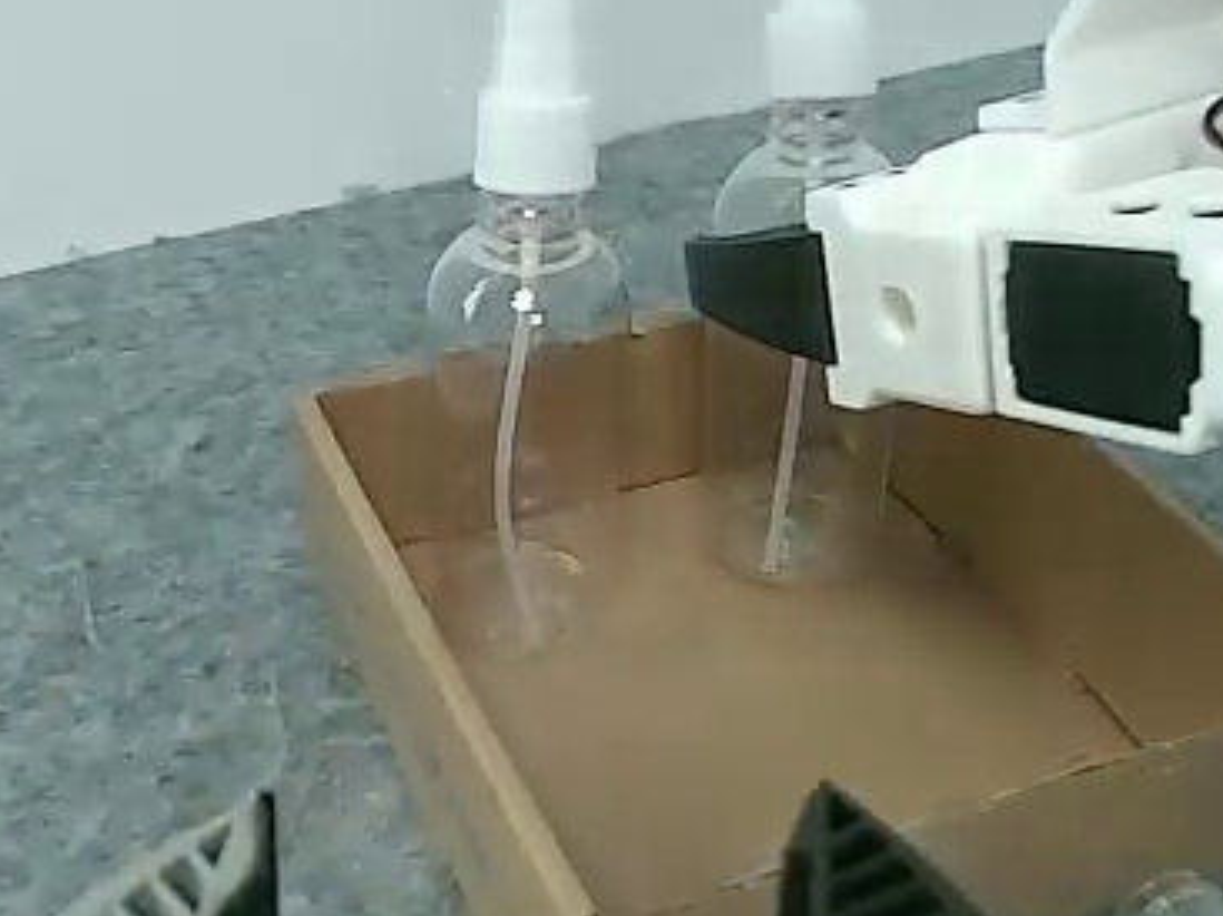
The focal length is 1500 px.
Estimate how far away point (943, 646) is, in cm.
34.8
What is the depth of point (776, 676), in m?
0.344
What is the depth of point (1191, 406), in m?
0.220
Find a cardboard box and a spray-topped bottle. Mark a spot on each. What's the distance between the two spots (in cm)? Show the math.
Cardboard box: at (1057, 683), depth ~ 33.8 cm
Spray-topped bottle: at (796, 473), depth ~ 35.6 cm
Offset across the image ~ 7.2 cm
Depth offset = 35.6 - 33.8 = 1.8 cm
Straight-line distance = sqrt(offset across the image**2 + depth offset**2) = sqrt(7.2**2 + 1.8**2) = 7.4 cm
